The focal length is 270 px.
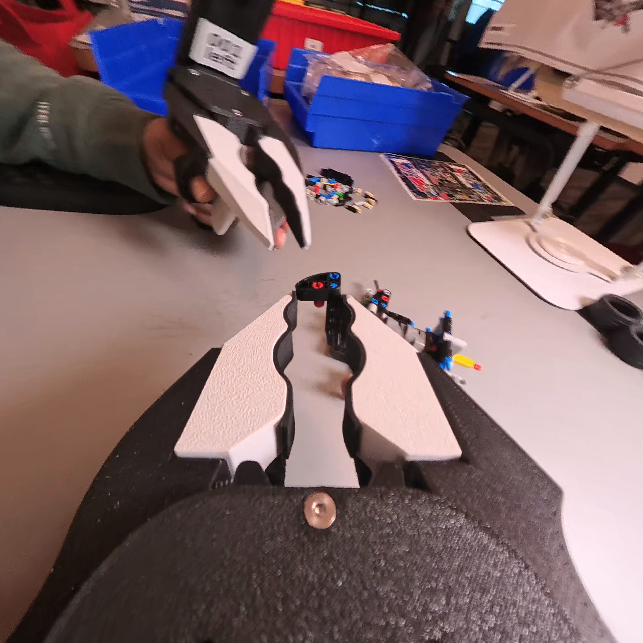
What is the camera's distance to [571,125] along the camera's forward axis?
4.119 feet

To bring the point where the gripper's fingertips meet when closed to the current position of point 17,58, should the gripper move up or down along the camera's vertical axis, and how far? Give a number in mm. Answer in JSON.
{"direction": "up", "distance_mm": 218}

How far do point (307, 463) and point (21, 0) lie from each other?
1.469m

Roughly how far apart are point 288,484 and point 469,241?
1.208 ft

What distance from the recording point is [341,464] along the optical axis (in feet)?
0.550

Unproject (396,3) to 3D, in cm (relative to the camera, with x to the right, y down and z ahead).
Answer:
(80.1, -340.2, 288.6)

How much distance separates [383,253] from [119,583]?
32.0 centimetres

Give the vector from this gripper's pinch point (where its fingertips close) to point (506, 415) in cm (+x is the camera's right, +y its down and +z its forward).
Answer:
(14.3, 8.7, 5.6)

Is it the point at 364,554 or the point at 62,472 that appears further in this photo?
the point at 62,472

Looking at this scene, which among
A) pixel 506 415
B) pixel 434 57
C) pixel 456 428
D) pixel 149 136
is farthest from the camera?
pixel 434 57

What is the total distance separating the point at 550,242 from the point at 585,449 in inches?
11.77

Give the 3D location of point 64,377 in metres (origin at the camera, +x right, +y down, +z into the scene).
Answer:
(-0.165, 0.036, 0.173)

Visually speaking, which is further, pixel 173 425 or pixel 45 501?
pixel 45 501

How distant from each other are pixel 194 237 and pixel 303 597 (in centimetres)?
30.3

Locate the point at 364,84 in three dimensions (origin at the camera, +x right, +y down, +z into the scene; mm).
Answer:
(68, -373, 424)

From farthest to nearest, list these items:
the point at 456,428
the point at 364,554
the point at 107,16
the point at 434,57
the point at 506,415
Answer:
the point at 434,57, the point at 107,16, the point at 506,415, the point at 456,428, the point at 364,554

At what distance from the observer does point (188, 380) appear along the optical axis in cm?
8.2

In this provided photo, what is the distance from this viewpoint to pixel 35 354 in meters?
0.180

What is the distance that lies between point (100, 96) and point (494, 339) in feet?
1.393

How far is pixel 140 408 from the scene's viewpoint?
169mm

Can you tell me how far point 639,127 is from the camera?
0.843ft

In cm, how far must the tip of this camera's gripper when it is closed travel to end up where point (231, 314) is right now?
10.6

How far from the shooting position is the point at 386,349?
95mm

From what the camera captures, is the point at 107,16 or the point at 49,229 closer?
the point at 49,229

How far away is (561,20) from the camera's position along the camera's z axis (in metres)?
0.292

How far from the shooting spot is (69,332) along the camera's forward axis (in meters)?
0.193

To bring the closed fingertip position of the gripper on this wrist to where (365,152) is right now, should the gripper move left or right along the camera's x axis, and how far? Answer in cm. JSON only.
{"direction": "right", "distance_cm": 8.5}
